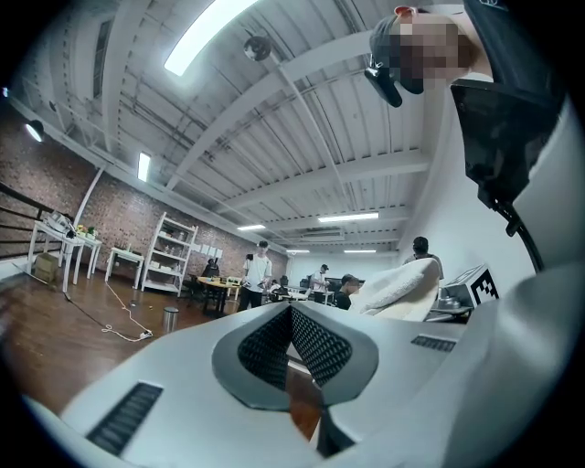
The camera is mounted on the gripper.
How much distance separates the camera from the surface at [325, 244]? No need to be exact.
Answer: 6.1 m
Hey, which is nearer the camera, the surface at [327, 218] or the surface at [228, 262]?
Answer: the surface at [327, 218]
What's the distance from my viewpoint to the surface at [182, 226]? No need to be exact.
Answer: 3.2 m
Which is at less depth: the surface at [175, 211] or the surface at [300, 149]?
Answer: the surface at [300, 149]
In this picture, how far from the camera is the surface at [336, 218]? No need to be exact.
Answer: 2.8 m
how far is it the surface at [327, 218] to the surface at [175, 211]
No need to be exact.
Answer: 4.4 m
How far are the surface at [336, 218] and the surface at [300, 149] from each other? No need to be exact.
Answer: 1.5 m
